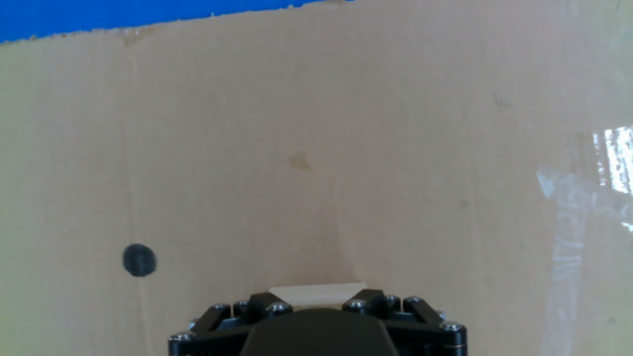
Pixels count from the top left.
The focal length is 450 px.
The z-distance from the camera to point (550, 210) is 12 in.
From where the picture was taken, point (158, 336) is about 11 in away.
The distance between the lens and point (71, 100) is 12 in.
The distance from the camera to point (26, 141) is 12 in.
